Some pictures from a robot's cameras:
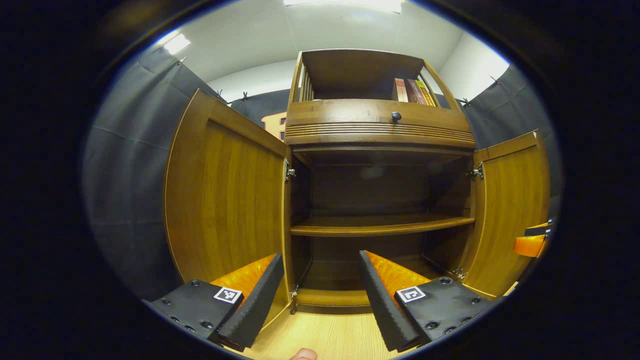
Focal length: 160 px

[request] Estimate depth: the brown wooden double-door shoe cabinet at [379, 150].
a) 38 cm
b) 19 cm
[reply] a) 38 cm
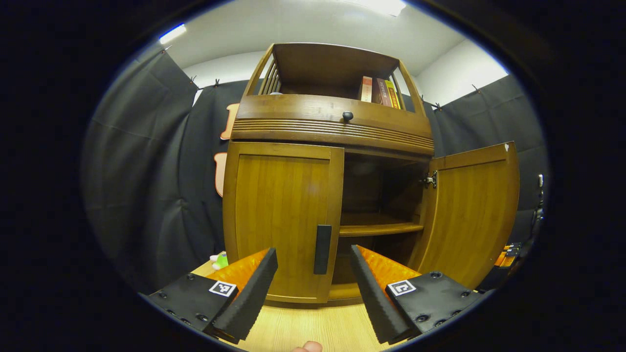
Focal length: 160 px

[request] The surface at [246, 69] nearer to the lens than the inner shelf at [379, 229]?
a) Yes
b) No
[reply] b) No
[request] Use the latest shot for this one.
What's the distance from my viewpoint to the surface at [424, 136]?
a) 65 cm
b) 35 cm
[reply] b) 35 cm
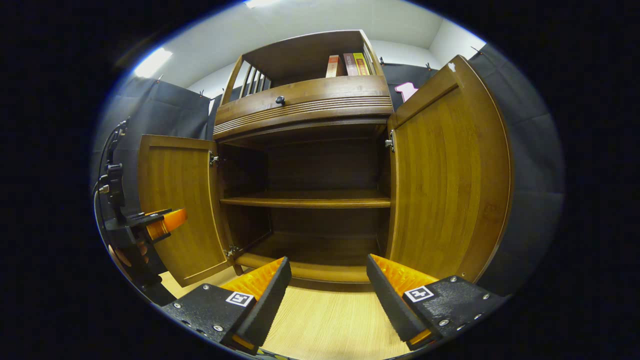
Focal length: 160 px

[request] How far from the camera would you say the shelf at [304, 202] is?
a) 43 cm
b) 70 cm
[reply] a) 43 cm
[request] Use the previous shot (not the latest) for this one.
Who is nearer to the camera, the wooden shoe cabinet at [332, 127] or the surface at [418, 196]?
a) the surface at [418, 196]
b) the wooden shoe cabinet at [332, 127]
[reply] b) the wooden shoe cabinet at [332, 127]
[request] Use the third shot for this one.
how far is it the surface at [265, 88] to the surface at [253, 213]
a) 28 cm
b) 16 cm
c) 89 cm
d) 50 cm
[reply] c) 89 cm
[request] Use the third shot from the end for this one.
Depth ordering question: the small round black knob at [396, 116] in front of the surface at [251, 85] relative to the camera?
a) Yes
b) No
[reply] a) Yes
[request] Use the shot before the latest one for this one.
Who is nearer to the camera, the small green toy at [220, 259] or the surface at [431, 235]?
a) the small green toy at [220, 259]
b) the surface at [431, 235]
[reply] b) the surface at [431, 235]
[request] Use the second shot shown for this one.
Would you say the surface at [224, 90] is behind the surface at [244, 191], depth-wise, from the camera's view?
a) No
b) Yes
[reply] b) Yes
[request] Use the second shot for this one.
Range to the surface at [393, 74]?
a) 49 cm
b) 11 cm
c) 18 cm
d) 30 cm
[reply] a) 49 cm
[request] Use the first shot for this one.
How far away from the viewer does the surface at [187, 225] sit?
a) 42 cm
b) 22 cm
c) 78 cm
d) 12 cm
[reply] d) 12 cm
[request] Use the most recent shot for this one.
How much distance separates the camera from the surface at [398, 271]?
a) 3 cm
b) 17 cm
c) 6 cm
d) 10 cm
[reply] d) 10 cm
